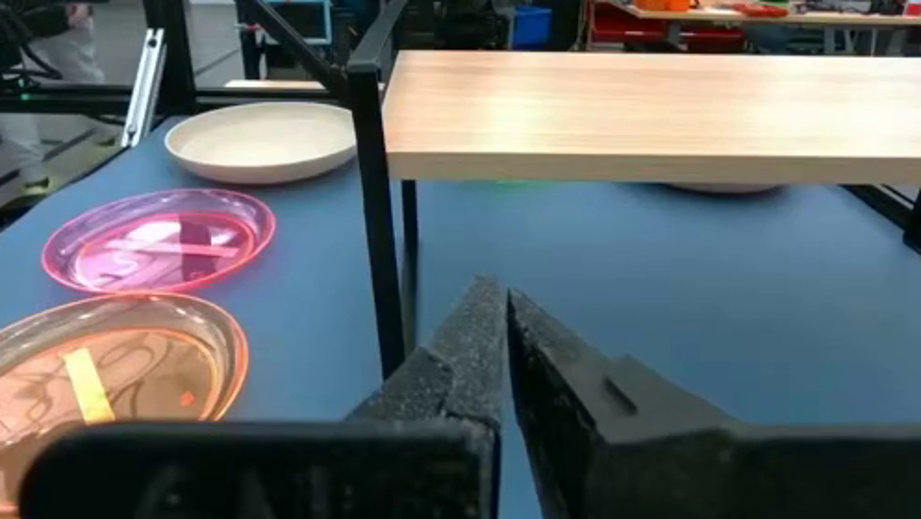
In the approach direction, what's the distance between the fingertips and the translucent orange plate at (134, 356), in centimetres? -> 18.2 centimetres.
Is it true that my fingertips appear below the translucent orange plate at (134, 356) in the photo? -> No.
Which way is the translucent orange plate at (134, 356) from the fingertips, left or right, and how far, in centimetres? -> Left 17.8 centimetres.
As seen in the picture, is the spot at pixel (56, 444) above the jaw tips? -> No.
